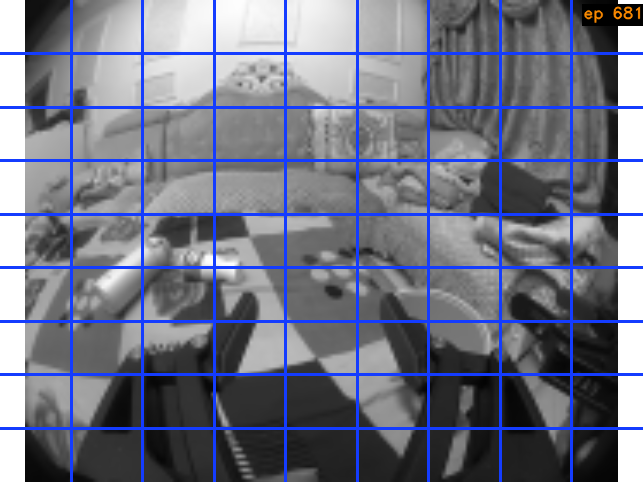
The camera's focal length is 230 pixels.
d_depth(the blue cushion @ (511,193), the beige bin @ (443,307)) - 0.38m
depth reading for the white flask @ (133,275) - 0.27m
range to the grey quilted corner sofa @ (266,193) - 1.12m
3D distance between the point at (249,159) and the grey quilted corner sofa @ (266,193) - 0.52m
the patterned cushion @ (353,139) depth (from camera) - 1.43m
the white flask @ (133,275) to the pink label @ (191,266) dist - 0.11m
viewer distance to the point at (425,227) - 0.98m
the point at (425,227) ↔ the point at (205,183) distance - 1.18m
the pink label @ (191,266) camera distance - 0.33m
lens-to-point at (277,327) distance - 0.29m
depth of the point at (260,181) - 1.24m
